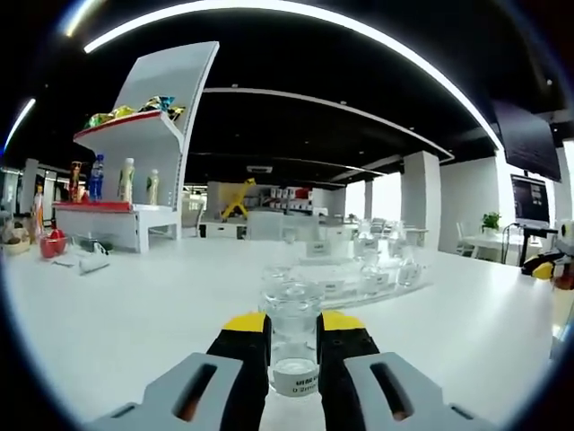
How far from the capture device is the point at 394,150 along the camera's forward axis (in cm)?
408.7

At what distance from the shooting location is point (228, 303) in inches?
11.53

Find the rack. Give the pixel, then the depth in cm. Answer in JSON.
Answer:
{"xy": [354, 277], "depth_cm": 32.8}

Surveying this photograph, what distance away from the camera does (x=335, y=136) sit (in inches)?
152.01

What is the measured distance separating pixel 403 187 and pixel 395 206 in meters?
0.63

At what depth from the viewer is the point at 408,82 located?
1.83 meters

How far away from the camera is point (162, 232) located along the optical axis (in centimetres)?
90.5

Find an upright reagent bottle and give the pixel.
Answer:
(292,337)

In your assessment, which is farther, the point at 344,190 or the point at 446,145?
the point at 344,190

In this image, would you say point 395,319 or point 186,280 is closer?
point 395,319

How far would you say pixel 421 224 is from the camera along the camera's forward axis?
3603 millimetres

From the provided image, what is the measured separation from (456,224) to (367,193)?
9.528 ft

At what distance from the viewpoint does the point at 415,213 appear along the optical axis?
12.483ft

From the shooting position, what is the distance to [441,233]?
13.377 ft

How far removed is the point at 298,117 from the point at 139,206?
3.37 meters

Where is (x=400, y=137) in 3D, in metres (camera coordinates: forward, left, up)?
(3.440, -2.375, 1.786)

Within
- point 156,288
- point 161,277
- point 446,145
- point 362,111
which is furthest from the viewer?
point 446,145

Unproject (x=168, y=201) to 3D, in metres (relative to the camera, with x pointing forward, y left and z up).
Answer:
(0.789, 0.617, 0.084)

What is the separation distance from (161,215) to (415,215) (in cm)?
465.7
